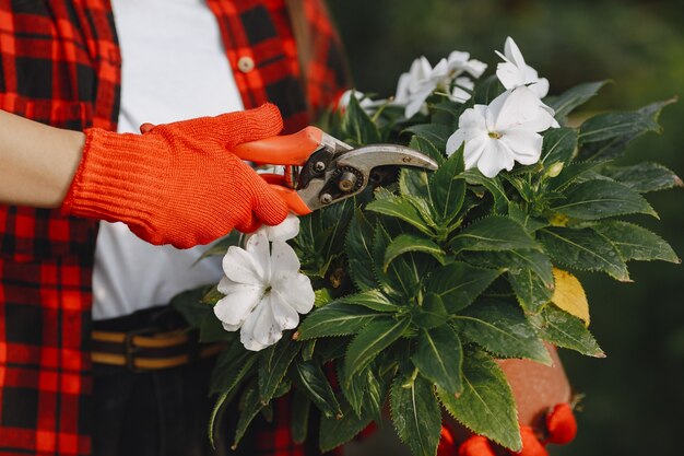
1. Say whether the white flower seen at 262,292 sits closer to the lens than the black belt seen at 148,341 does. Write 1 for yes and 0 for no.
1
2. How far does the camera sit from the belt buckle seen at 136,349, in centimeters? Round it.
109 cm
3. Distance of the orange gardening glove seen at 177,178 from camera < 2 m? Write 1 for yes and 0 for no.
1
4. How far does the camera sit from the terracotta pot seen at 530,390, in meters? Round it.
0.99 m
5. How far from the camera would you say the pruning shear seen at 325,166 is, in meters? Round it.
0.95 m
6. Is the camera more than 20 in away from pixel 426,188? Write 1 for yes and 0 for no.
1
